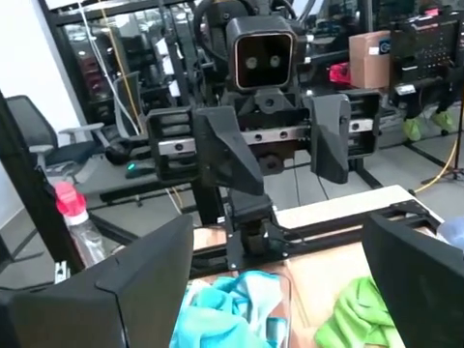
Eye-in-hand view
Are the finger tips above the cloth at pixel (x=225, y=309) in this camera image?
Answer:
yes
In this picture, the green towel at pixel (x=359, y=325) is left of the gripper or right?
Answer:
right
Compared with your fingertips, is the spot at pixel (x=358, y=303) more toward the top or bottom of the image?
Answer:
bottom
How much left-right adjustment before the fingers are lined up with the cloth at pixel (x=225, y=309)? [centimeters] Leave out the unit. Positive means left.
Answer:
+4.8
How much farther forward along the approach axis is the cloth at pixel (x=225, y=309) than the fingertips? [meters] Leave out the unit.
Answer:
0.240
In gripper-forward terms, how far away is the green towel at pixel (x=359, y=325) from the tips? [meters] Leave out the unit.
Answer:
0.255
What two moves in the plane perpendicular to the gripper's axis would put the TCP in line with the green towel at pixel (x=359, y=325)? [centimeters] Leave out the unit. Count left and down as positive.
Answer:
[-14.6, +31.5]
